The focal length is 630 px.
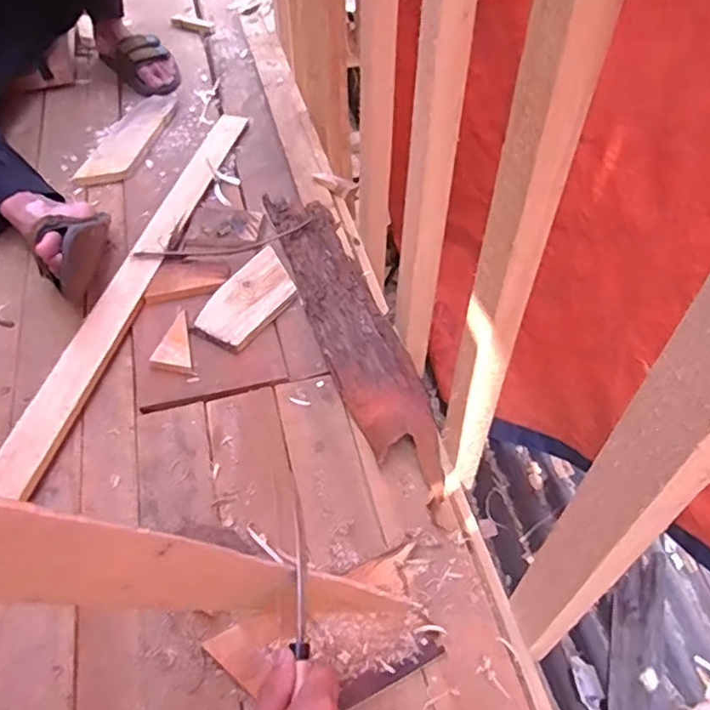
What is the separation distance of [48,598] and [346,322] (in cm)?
55.6

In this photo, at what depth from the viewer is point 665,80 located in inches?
33.85

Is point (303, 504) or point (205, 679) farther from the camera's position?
point (303, 504)

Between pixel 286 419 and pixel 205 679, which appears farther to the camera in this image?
pixel 286 419

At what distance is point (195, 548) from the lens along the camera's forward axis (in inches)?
14.68

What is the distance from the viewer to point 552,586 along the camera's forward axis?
0.533 meters

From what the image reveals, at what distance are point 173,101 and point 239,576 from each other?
106.6 cm

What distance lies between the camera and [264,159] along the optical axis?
112.3cm

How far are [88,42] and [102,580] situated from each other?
4.582 ft

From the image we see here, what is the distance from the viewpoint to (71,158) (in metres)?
1.132

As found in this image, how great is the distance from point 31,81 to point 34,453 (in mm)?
897

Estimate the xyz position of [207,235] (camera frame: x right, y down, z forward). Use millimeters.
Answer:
(-230, -186, 982)

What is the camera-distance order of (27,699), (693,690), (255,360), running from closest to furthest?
(27,699), (255,360), (693,690)

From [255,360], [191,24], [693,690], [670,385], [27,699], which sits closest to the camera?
[670,385]

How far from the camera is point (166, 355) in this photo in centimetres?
83.4

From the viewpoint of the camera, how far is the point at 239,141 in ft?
3.758

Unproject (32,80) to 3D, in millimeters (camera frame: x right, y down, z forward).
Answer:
(-648, -552, 1264)

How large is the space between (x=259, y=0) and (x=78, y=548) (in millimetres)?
1567

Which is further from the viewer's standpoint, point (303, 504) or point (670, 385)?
point (303, 504)

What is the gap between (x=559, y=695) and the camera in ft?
3.577

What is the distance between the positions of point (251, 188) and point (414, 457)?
573mm

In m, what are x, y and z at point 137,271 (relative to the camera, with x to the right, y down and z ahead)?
(-0.317, -0.121, 0.916)

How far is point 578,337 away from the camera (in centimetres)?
118.6
